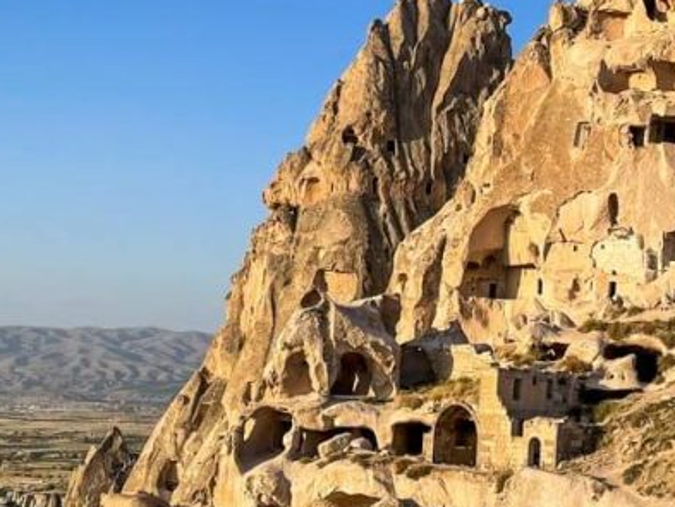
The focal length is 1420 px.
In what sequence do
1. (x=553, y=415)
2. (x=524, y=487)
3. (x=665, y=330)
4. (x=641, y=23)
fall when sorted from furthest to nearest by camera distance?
(x=641, y=23) → (x=665, y=330) → (x=553, y=415) → (x=524, y=487)

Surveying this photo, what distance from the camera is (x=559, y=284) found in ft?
229

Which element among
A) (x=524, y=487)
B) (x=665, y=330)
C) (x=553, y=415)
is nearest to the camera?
(x=524, y=487)

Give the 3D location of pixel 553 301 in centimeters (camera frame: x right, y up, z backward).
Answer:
(1048, -234, -6837)

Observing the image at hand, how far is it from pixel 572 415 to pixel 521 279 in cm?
2965

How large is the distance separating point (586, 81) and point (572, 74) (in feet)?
4.79

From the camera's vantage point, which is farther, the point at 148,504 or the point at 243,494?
the point at 148,504

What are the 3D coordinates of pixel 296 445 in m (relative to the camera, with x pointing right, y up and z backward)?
(-1.37, -6.62, -49.63)

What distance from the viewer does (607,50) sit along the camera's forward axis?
75934mm

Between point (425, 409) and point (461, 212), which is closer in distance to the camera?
point (425, 409)

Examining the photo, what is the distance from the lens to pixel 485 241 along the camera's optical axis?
249ft

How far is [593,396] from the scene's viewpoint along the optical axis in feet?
159

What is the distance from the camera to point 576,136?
74.9 metres

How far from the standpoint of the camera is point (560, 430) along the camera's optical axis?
42.3 meters

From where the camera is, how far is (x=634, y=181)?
69.0m

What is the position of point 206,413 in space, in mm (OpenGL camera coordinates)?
(-7182, -8910, -81071)

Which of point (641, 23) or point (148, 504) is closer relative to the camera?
point (148, 504)

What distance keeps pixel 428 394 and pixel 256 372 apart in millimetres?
32282

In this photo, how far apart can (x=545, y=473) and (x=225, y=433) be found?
68.8 feet

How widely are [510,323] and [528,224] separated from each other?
7381mm

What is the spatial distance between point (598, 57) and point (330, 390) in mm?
29733

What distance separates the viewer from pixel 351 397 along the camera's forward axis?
52.8 meters
